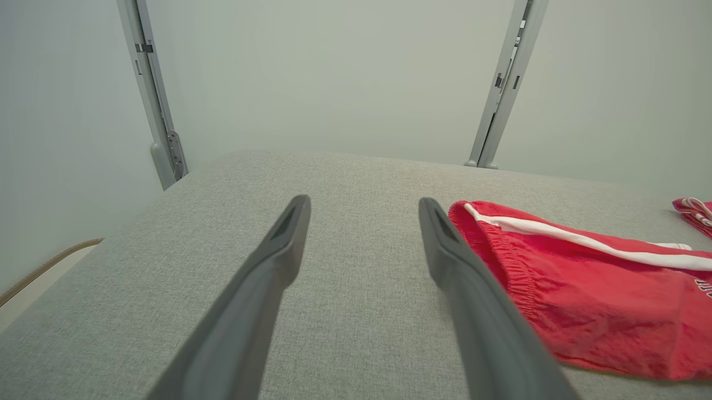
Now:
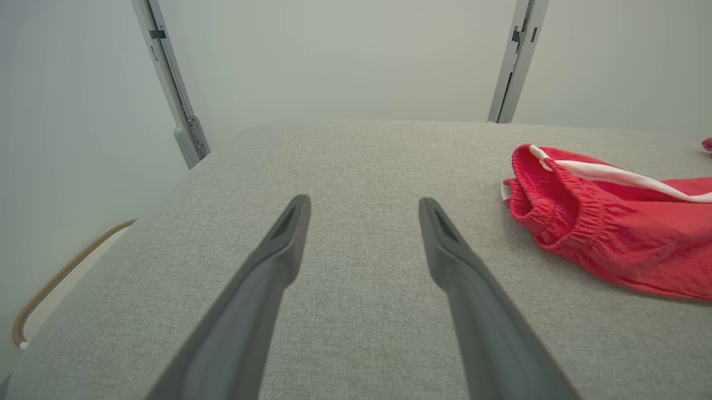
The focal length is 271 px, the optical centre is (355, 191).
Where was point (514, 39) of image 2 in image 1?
[497, 85]
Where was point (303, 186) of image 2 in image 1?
hidden
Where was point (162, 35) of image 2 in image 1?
[150, 50]
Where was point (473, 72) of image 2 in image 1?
[457, 113]
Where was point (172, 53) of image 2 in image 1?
[158, 68]
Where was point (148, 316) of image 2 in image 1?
[77, 379]
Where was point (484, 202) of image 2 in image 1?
hidden
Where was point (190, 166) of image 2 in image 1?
[167, 184]
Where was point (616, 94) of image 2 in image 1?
[591, 143]
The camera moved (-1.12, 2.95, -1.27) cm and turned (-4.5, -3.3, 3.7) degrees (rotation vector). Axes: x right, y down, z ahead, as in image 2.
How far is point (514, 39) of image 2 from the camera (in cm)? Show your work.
Same point in image 1: (497, 85)
Lens distortion: small
With the camera's turn undone = (497, 85) rotated by (4.5, 3.3, -3.7) degrees = (515, 45)
Disparity in y = 45 - 39 = 6 px, too small to triangulate
Depth ~ 71.3 cm
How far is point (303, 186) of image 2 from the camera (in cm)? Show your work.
Same point in image 1: hidden, so can't triangulate
Depth ~ 32.2 cm
